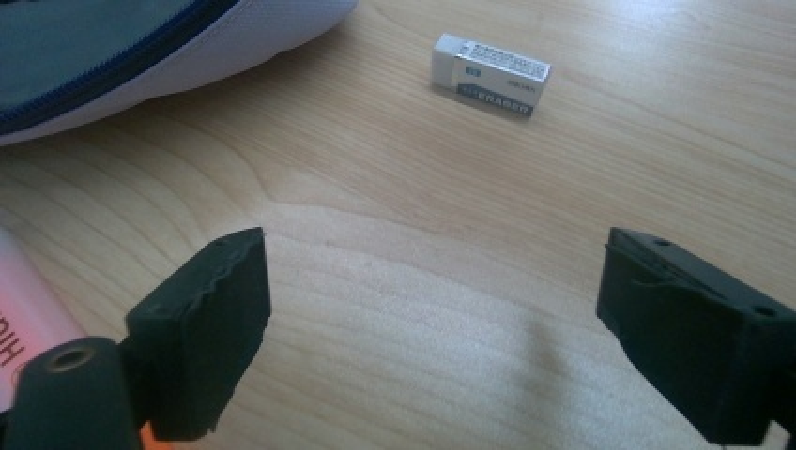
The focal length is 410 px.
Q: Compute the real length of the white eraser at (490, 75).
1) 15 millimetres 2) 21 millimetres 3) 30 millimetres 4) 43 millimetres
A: 4)
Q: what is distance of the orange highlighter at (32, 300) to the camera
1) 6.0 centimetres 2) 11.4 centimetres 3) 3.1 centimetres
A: 2)
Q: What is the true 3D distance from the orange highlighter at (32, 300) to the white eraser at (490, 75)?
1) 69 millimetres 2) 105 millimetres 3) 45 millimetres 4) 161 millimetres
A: 4)
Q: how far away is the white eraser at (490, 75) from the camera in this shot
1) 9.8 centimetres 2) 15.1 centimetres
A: 2)
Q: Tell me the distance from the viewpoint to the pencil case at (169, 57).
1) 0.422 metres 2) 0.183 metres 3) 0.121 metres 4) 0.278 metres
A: 3)
